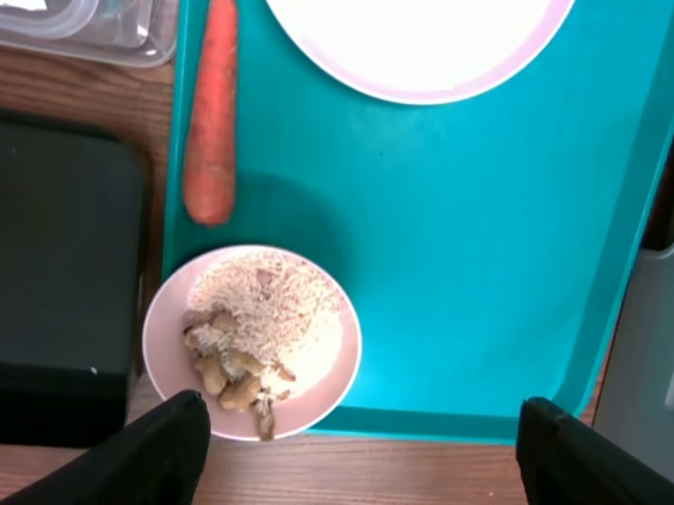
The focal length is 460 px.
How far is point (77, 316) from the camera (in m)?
0.282
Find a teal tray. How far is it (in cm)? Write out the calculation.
Location: (465, 205)
Edge pixels: (164, 221), (643, 221)
Apparent span = 643 - 164 = 479 px
True span ≈ 30.5 cm
Depth = focal length · true span / apparent span = 460 · 30.5 / 479 = 29.3 cm
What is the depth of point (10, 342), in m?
0.281
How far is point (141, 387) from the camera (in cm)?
30.2
